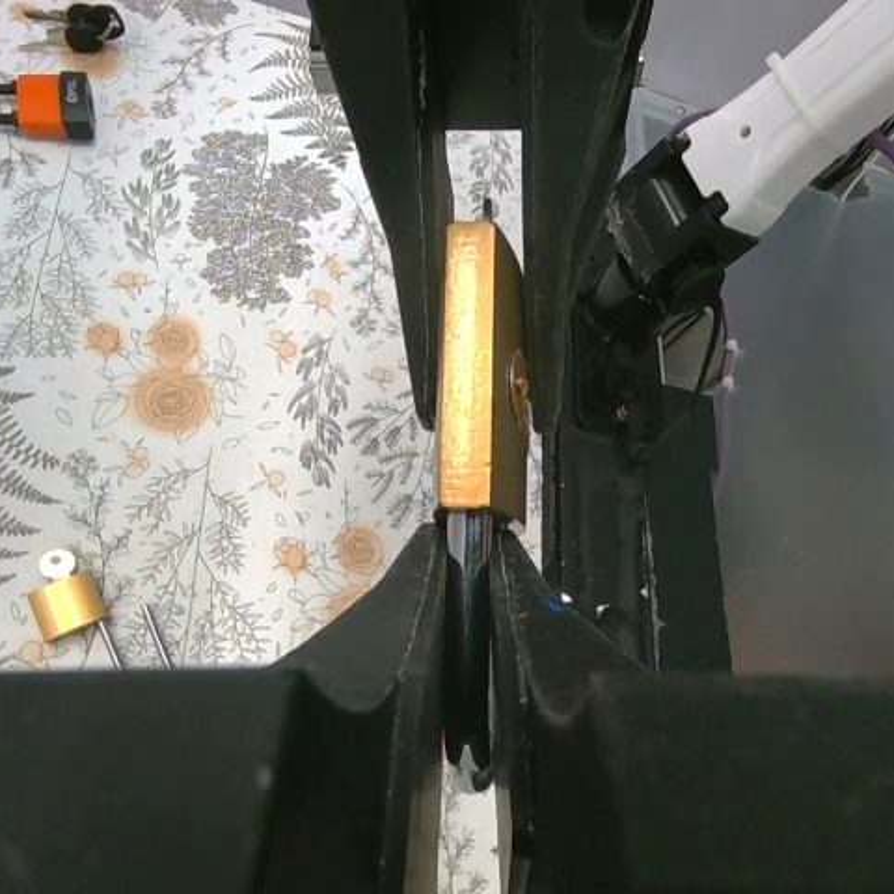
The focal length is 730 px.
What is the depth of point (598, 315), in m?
0.529
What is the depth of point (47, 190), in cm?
45.9
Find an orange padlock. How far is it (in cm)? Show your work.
Position in the image: (53, 103)
Endpoints: (30, 75), (30, 135)
Span in pixels = 135 − 75 = 60 px
Actual span ≈ 3.9 cm
Distance from the camera = focal length × actual span ÷ span in pixels = 730 × 3.9 ÷ 60 = 47.5 cm
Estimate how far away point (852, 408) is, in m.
0.607
